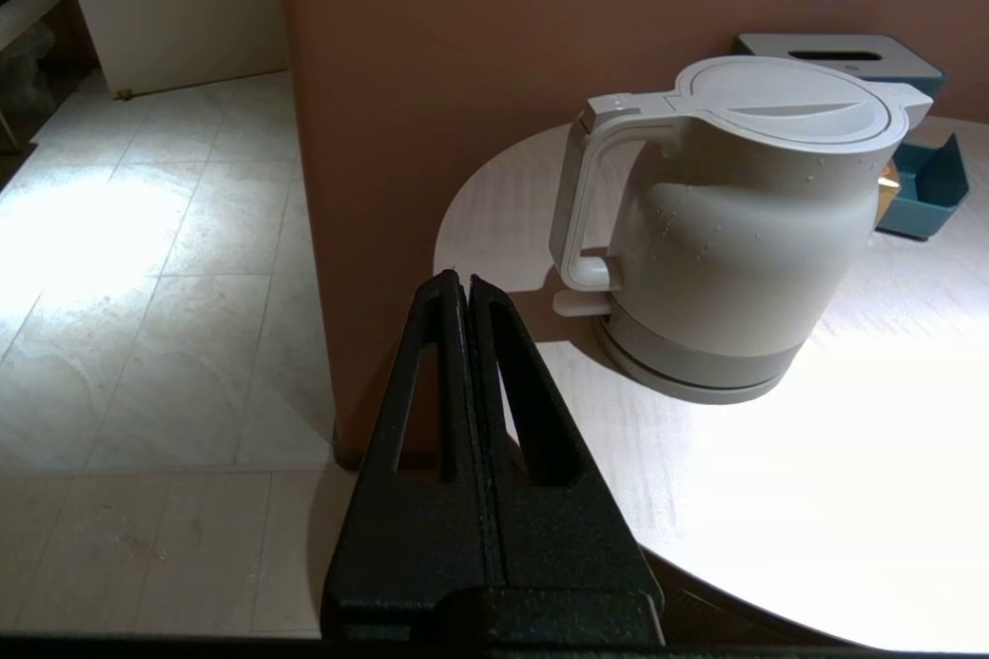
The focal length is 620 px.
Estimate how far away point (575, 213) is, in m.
0.369
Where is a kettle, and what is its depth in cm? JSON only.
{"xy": [770, 134], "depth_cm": 31.4}
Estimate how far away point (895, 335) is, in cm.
47.2
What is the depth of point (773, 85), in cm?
35.1
